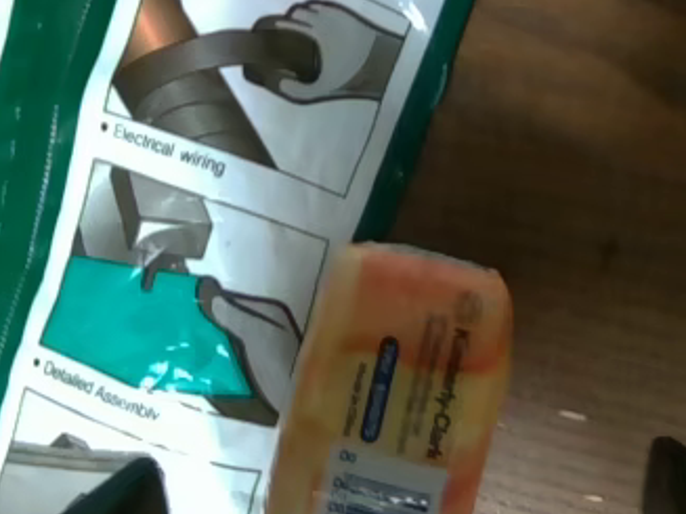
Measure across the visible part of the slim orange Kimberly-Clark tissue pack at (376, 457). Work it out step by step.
True span ≈ 2.8 cm
Endpoints: (284, 434), (478, 484)
Span in the image = √((478 − 284)² + (484 − 434)²) = 200 px
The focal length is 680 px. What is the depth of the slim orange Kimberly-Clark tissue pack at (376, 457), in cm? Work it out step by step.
Distance from the camera = focal length × true span / span in the image = 680 × 2.8 / 200 = 9.5 cm
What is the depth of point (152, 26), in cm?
12.8
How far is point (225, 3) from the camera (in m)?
0.128
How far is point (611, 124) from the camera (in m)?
0.137
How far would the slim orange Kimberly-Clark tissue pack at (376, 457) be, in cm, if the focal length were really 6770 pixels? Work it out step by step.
Distance from the camera = focal length × true span / span in the image = 6770 × 2.8 / 200 = 94.8 cm
